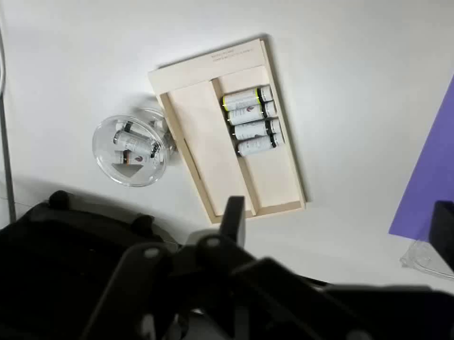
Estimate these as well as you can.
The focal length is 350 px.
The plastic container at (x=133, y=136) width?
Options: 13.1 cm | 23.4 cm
13.1 cm

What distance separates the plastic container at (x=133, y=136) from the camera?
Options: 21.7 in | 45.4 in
21.7 in

